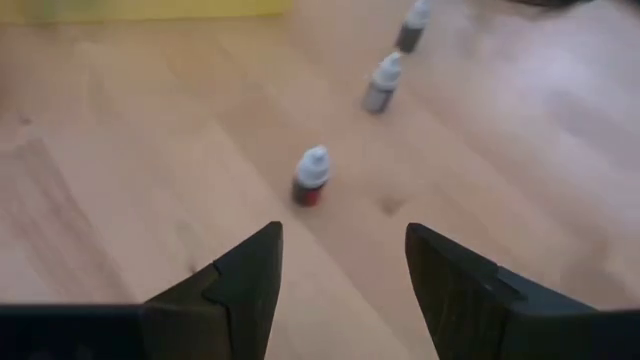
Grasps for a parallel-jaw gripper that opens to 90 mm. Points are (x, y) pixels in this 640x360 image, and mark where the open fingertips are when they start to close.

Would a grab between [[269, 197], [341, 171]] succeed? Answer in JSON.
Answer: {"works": true}

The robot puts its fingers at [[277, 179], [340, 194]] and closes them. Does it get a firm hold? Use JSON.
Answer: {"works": true}

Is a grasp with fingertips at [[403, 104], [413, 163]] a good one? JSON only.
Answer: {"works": false, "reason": "finger_hits_object"}

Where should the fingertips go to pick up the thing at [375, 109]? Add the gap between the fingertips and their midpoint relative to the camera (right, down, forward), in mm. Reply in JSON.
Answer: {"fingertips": [[354, 84], [405, 104]], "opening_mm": 40, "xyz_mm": [45, -62, 238]}

